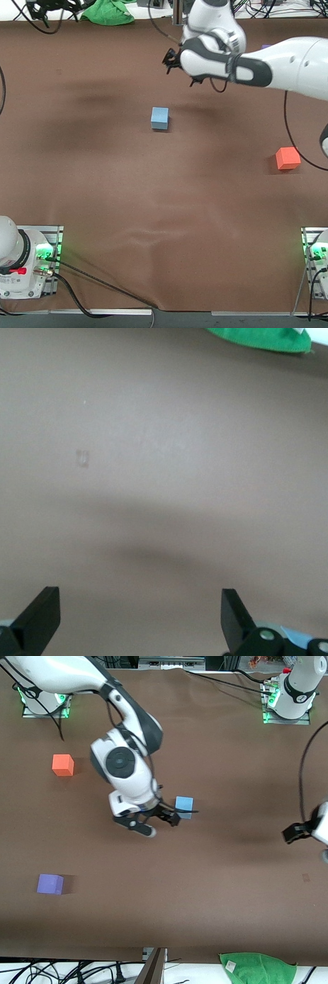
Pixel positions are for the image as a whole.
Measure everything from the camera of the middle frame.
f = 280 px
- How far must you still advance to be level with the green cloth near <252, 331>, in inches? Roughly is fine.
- 11in
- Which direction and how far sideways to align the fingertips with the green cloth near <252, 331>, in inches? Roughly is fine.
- 6in right
